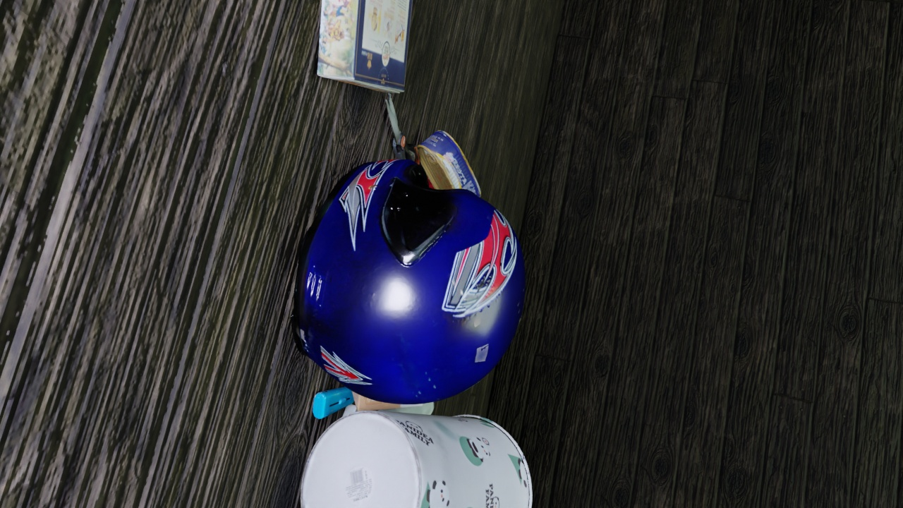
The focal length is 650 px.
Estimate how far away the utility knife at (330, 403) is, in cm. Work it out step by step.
Edge pixels: (312, 411), (352, 391)
True span across the view ≈ 6.1 cm
Span in pixels = √((352 - 312)² + (411 - 391)²) = 45 px
Depth = focal length × true span / span in pixels = 650 × 6.1 / 45 = 88.1 cm
